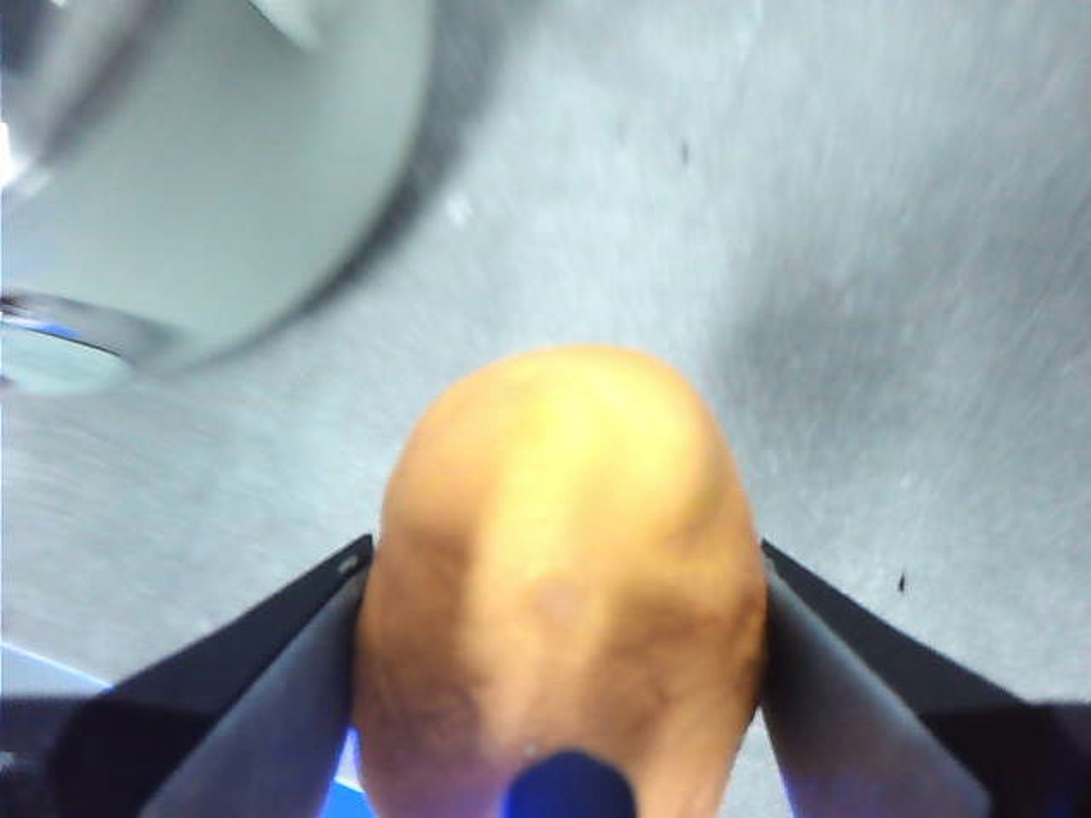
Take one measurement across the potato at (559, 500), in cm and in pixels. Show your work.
Real size ≈ 5.3 cm
Edges: (559, 346), (559, 750)
Size in the image = 750 - 346 = 404 px
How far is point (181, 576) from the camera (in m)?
0.30
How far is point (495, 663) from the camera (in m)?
0.09
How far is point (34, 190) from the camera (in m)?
0.17
